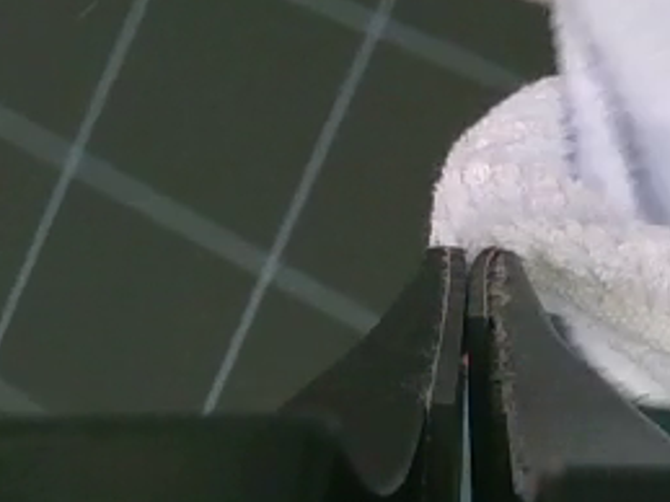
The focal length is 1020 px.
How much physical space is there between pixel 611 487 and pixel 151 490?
1.5 cm

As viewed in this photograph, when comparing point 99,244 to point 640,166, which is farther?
point 99,244

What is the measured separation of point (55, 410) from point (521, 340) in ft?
1.226

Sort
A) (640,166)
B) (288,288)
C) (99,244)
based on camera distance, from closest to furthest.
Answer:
(640,166) → (288,288) → (99,244)

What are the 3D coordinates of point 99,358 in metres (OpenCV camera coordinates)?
(-0.095, 0.043, 0.443)

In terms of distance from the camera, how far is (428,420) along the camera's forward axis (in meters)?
0.086

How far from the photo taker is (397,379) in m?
0.097

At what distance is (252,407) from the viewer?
0.409 metres

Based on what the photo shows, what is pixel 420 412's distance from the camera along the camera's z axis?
88 mm

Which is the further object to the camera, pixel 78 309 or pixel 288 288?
pixel 78 309

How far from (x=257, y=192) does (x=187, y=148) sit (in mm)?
39

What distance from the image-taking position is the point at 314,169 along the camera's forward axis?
402mm

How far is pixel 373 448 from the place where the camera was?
80mm

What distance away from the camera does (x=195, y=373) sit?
422 millimetres

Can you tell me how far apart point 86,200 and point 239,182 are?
75mm

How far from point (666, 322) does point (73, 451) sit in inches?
5.30

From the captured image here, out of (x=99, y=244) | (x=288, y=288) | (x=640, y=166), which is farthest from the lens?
(x=99, y=244)

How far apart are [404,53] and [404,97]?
17mm

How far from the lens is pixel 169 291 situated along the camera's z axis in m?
0.429

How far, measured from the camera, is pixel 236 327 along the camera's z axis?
41.4 centimetres

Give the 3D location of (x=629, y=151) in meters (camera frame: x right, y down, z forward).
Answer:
(0.055, -0.018, 0.183)

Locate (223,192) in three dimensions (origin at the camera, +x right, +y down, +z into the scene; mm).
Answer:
(-44, -24, 420)
